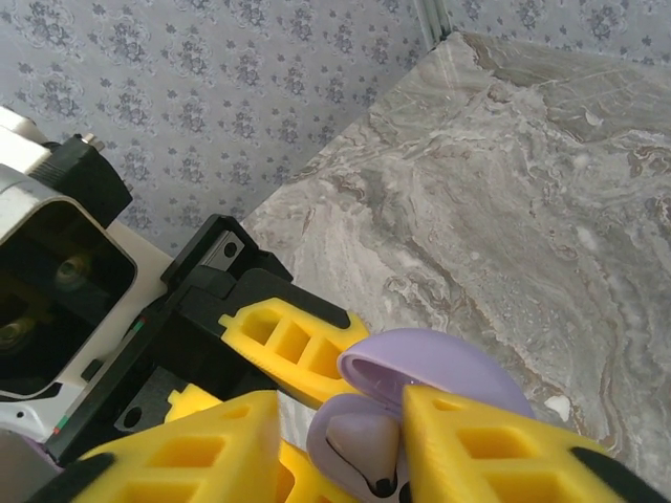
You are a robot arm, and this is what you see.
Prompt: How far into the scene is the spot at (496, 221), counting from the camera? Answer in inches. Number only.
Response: 19.2

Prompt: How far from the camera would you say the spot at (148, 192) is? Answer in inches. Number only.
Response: 25.9

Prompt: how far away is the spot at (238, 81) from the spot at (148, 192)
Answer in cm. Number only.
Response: 23.0

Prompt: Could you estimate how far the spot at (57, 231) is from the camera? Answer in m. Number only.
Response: 0.095

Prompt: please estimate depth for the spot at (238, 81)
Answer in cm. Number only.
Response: 64.9

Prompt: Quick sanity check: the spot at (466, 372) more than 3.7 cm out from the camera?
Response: yes

